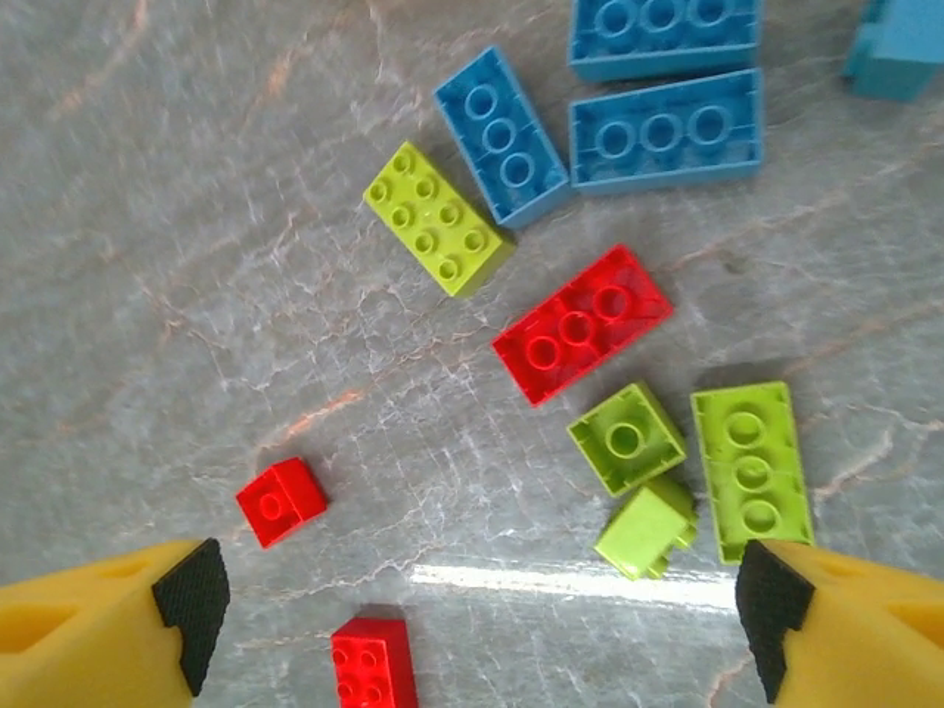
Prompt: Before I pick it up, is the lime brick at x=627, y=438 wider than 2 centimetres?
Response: yes

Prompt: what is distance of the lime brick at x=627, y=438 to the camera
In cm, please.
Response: 22 centimetres

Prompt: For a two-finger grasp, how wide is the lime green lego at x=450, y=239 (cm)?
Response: 3 centimetres

